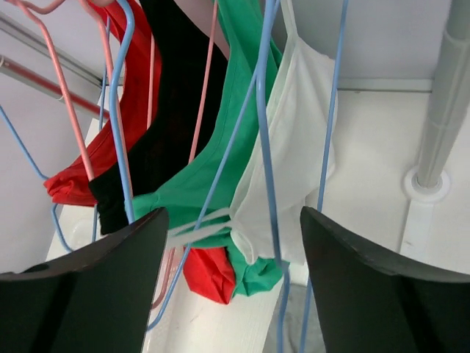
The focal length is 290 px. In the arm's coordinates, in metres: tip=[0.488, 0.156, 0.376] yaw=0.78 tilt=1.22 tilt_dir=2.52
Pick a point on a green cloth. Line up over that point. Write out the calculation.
Green cloth: at (183, 194)
Spot straight below the gripper: (331, 250)
Gap right in the picture ≈ -0.079 m
Gap up in the picture ≈ 0.035 m
Picture right, in the arm's axes = (cos(yaw), sin(yaw)) = (cos(0.78), sin(0.78)) = (0.711, 0.703)
Picture up, in the arm's axes = (-sin(yaw), cos(yaw)) = (-0.703, 0.711)
Move = gap right · picture right + gap up · picture up = -0.079 · (0.711, 0.703) + 0.035 · (-0.703, 0.711) = (-0.081, -0.031) m
Target = tip + move = (0.488, 0.156) + (-0.081, -0.031) = (0.407, 0.125) m
Length of the move = √((-0.081)² + (-0.031)²) = 0.087 m
Lined up before moving (within 0.02 m)? 0.087 ≥ 0.02, so no
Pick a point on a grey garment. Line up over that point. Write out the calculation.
Grey garment: at (294, 314)
Spot straight below the gripper: (331, 250)
Gap right in the picture ≈ -0.067 m
Gap up in the picture ≈ -0.099 m
Picture right, in the arm's axes = (cos(yaw), sin(yaw)) = (cos(0.78), sin(0.78)) = (0.711, 0.703)
Picture up, in the arm's axes = (-sin(yaw), cos(yaw)) = (-0.703, 0.711)
Move = gap right · picture right + gap up · picture up = -0.067 · (0.711, 0.703) + (-0.099) · (-0.703, 0.711) = (0.022, -0.117) m
Target = tip + move = (0.488, 0.156) + (0.022, -0.117) = (0.510, 0.039) m
Length of the move = √(0.022² + (-0.117)²) = 0.119 m
Lined up before moving (within 0.02 m)? 0.119 ≥ 0.02, so no
